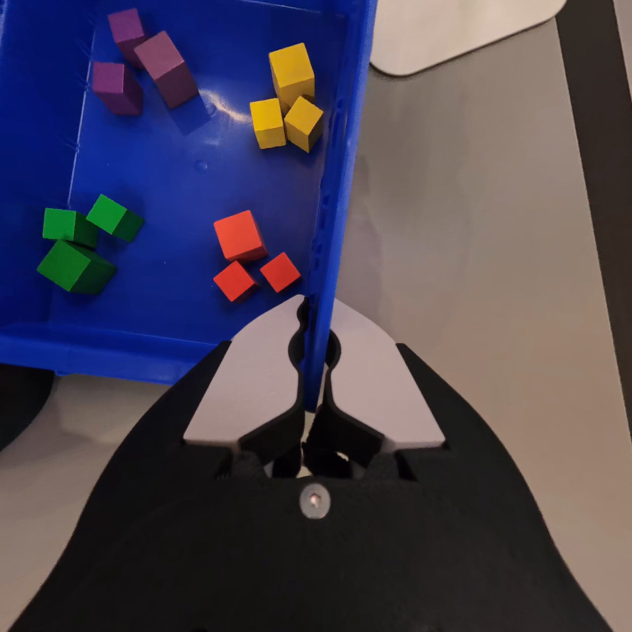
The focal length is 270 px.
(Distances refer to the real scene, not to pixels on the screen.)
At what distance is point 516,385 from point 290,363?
0.661 feet

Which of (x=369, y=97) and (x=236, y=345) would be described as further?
(x=369, y=97)

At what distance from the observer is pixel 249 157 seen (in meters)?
0.199

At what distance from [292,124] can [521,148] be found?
6.97 inches

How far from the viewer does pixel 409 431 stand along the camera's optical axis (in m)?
0.066

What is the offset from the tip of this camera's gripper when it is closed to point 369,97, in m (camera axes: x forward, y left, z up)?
(0.060, -0.042, 0.159)

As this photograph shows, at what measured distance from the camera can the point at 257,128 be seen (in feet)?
0.591

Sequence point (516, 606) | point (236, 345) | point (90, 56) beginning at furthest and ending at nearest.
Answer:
1. point (90, 56)
2. point (236, 345)
3. point (516, 606)

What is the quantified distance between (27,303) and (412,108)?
30.9 centimetres

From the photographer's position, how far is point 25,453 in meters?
0.194

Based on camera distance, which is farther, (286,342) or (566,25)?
(566,25)

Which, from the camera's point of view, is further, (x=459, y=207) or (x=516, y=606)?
(x=459, y=207)

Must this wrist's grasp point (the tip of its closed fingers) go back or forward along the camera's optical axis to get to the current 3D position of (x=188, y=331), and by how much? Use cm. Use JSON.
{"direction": "forward", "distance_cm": 5.2}

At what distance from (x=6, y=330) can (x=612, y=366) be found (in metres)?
0.415

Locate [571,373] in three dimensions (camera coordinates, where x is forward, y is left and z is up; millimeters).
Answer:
(202, -195, -44)

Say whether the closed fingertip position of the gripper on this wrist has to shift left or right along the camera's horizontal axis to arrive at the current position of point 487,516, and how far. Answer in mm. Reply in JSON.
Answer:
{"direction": "right", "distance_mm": 33}

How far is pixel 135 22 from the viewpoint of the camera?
0.177m

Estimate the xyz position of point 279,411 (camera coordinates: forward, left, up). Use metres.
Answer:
(0.070, 0.009, -0.025)

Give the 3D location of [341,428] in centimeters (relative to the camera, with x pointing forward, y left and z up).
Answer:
(7.0, -0.7, -3.0)

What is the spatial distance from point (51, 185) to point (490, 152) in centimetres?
32.0

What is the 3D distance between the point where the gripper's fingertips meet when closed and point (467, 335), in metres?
0.132

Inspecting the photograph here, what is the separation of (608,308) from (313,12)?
1.040 ft

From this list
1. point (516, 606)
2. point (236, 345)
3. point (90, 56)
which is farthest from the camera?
point (90, 56)

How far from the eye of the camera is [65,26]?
176 millimetres

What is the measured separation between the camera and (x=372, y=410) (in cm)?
7.1

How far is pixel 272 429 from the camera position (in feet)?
0.219

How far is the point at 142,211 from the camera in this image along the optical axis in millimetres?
196
